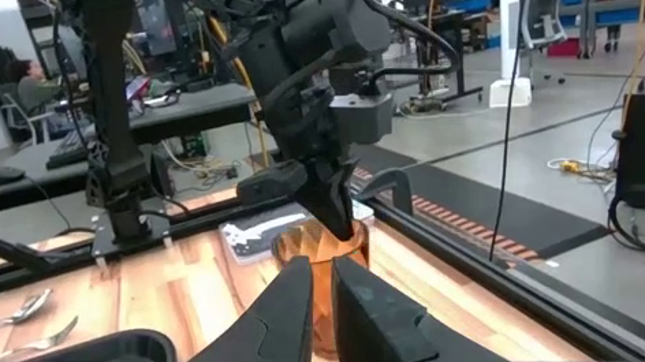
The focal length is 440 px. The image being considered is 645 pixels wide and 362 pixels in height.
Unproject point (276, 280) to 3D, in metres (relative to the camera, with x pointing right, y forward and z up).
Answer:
(-0.009, 0.089, -0.020)

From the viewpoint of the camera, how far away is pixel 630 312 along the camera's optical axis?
1.589 metres

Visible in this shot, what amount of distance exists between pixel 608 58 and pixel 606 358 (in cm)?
590.2

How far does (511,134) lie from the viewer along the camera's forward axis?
3.595 meters

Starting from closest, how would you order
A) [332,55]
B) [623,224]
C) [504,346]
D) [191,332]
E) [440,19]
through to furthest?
1. [332,55]
2. [504,346]
3. [191,332]
4. [623,224]
5. [440,19]

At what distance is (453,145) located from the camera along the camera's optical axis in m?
3.511

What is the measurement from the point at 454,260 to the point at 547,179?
247.4cm

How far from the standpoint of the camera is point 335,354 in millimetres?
414

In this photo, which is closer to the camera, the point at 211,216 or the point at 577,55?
the point at 211,216

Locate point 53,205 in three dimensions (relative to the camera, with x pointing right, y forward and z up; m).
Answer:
(-0.634, 0.985, -0.058)

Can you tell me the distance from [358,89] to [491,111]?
13.878 feet

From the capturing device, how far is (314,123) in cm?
38.7

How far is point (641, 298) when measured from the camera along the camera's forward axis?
1651mm

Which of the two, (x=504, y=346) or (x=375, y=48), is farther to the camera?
(x=504, y=346)

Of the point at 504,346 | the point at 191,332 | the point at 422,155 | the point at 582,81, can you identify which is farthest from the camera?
the point at 582,81

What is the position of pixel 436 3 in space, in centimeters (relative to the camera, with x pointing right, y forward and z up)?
(111.9, 456.0, 175.9)

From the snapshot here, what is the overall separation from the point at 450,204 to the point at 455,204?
2.9 centimetres

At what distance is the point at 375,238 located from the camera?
0.621 meters

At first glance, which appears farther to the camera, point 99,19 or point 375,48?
point 99,19

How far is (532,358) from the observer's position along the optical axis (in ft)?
1.267

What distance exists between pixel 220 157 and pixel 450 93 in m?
2.497

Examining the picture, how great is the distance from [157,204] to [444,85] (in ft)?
14.681

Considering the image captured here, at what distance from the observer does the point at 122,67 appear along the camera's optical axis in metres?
0.559
